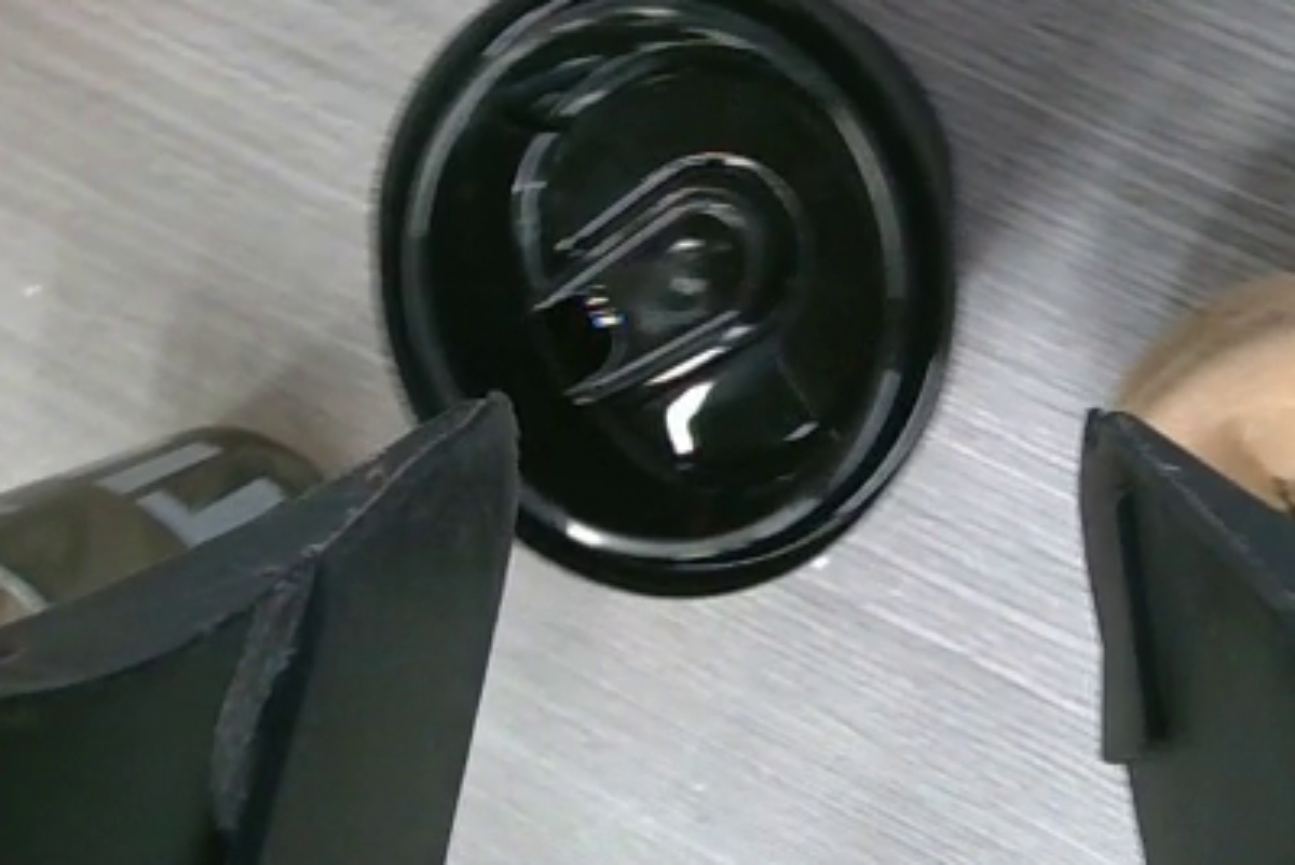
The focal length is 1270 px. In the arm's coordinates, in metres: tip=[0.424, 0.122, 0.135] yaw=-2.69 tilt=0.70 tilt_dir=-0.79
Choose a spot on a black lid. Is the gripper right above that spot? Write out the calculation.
Black lid: pixel (668, 189)
Where the gripper would land: (852, 365)
Offset right in the picture ≈ -0.032 m
Offset up in the picture ≈ 0.022 m
Picture right, in the arm's axes = (cos(yaw), sin(yaw)) = (cos(-2.69), sin(-2.69)) = (-0.900, -0.436)
Picture up, in the arm's axes = (-sin(yaw), cos(yaw)) = (0.436, -0.900)
Move = offset right * picture right + offset up * picture up = -0.032 * (-0.900, -0.436) + 0.022 * (0.436, -0.900) = (0.038, -0.006) m
Goal = tip + move = (0.424, 0.122) + (0.038, -0.006) = (0.462, 0.116) m
Length of the move = sqrt(0.038^2 + (-0.006)^2) = 0.038 m
Lined up (within 0.02 m)? 0.038 >= 0.02, so no
